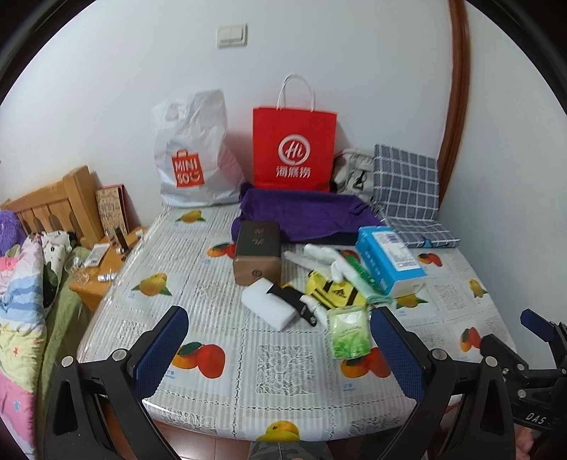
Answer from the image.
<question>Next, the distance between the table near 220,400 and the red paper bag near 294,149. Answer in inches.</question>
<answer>About 23.0 inches</answer>
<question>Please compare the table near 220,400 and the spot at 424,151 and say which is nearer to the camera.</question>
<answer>The table near 220,400</answer>
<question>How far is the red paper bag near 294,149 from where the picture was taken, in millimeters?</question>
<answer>About 556 millimeters</answer>
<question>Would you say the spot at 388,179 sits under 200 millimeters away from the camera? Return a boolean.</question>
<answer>False</answer>
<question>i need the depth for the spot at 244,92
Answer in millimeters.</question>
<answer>About 540 millimeters</answer>
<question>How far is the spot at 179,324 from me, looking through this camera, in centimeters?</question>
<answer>About 9.5 centimeters</answer>
